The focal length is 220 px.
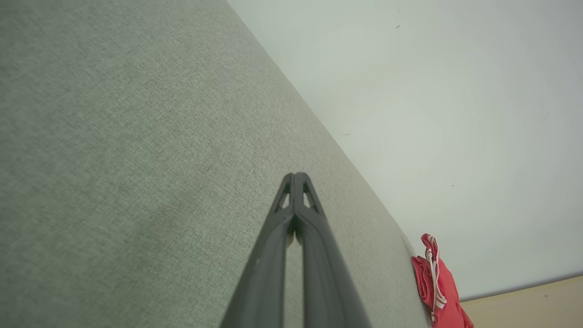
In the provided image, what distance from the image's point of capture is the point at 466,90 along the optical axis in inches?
20.78

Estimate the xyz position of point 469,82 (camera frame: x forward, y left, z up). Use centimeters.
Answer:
(51.5, -42.9, 18.1)

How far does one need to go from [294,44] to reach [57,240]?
52.4 centimetres

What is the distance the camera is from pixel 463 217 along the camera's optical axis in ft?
2.499

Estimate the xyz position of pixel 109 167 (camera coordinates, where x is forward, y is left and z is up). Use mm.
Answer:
(111, 93, -5)

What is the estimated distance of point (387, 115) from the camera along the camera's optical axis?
0.589 meters

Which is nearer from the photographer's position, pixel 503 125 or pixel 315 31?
pixel 315 31

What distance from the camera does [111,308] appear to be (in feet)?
0.295

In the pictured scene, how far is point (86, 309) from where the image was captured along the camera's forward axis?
8.4 centimetres

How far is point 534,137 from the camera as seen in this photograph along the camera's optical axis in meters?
0.567

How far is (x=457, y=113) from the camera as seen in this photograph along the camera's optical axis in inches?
22.29

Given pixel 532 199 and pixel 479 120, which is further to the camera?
pixel 532 199

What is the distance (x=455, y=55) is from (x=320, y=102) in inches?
12.57

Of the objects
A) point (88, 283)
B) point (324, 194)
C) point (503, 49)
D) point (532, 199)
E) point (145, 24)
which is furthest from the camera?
point (532, 199)

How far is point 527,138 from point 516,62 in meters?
0.238

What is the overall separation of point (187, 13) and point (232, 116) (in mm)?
122

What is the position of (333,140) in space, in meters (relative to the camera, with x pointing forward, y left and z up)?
(0.414, -0.081, 0.033)

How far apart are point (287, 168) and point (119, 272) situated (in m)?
0.161

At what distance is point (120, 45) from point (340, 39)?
18.02 inches

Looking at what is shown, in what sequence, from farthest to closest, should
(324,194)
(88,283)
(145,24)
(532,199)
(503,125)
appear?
(532,199), (503,125), (324,194), (145,24), (88,283)

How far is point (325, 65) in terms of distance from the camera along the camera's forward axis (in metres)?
0.529

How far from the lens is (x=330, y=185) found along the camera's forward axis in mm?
301

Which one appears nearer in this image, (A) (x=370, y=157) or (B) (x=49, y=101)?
(B) (x=49, y=101)
